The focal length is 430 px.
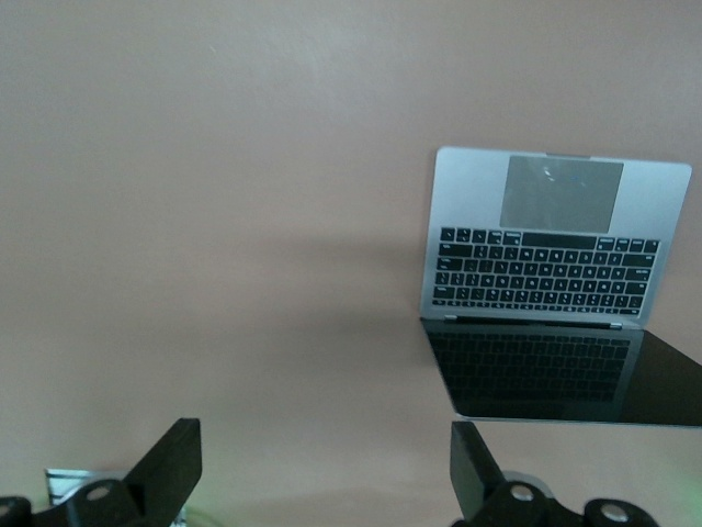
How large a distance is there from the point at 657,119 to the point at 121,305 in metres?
0.678

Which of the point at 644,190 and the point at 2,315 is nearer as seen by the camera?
the point at 644,190

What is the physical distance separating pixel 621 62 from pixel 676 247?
0.775 feet

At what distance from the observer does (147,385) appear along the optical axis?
570 millimetres

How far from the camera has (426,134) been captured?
1.574 feet

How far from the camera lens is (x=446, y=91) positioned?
46.7 centimetres

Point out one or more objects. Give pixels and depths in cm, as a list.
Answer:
- laptop (548, 265): 52.5 cm

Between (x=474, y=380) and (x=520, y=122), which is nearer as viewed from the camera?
(x=474, y=380)

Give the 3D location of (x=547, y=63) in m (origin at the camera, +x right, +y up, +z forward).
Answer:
(0.211, 0.224, 0.459)

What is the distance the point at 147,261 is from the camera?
0.518 metres

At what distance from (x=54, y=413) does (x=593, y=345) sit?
0.713 metres

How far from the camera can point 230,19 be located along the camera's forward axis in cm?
44.1

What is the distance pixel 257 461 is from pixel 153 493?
0.547 meters

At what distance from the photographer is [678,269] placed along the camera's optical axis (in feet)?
1.750

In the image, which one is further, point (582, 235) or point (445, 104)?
point (582, 235)

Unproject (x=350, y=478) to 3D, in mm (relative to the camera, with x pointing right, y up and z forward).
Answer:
(-6, -308, 621)

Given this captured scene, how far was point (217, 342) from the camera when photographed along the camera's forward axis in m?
0.552

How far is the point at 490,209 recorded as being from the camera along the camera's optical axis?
502 mm
